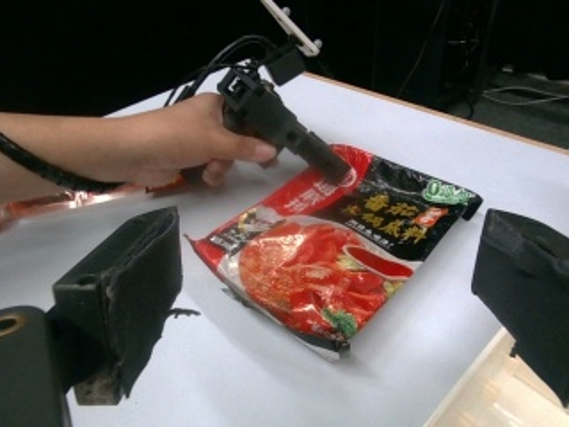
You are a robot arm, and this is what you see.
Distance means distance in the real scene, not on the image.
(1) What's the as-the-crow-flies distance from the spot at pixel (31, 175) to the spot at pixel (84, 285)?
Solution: 28.8 centimetres
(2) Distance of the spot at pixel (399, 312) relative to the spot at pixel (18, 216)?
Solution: 38.5 centimetres
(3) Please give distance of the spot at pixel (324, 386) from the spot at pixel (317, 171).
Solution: 19.1 centimetres
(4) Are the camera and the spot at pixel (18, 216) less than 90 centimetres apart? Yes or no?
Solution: yes
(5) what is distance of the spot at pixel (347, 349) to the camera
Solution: 23.5 centimetres
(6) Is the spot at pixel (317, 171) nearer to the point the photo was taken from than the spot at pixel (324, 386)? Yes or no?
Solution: no
